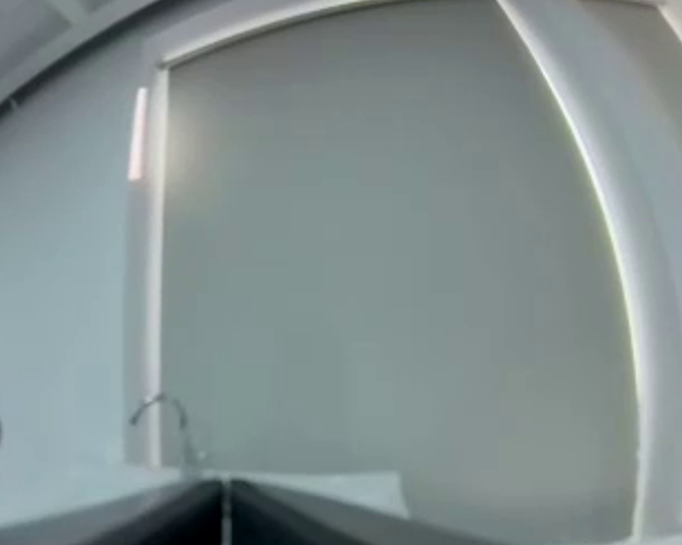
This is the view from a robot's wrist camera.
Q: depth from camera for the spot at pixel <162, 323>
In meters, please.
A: 0.984 metres
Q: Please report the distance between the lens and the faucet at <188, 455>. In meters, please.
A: 0.670 metres
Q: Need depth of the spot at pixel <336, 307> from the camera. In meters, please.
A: 0.955 metres
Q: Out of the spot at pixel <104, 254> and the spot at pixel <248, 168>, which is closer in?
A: the spot at pixel <104, 254>
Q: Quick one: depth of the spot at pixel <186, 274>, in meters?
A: 1.024 metres
